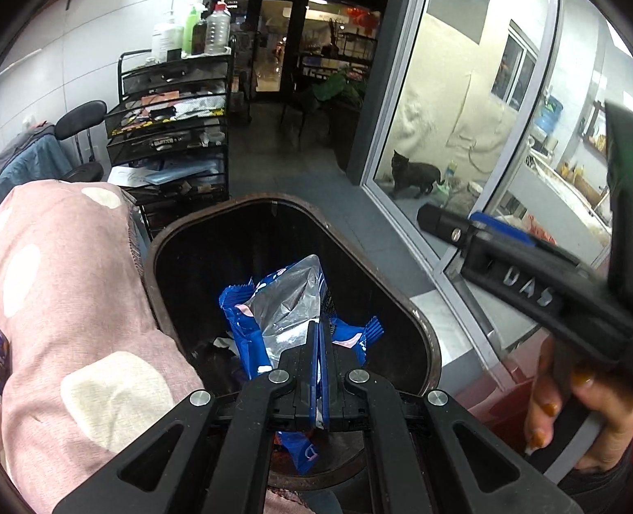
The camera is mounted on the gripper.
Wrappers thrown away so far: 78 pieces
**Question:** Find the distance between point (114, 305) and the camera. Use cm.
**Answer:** 15.5 centimetres

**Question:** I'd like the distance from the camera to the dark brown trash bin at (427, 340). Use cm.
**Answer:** 21.1 centimetres

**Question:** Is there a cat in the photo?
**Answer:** Yes, a dark cat is visible by the glass door.

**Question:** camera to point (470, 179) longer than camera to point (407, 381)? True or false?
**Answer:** true

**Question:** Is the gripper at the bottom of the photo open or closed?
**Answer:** The gripper is closed, with its jaws pinched together on the wrapper.

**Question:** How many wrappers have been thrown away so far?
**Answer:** So far, 78 pieces have been thrown away.

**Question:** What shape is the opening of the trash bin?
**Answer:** The bin's opening is roughly a rectangle with rounded corners.

